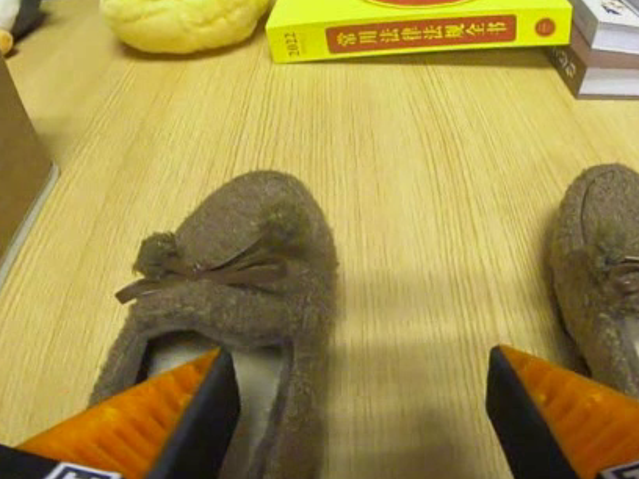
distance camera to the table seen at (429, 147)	0.341 m
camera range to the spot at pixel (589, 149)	0.331 m
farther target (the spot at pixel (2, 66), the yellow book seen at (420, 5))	the yellow book seen at (420, 5)
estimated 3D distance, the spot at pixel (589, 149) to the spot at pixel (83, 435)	0.360 m
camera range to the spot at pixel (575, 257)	0.210 m
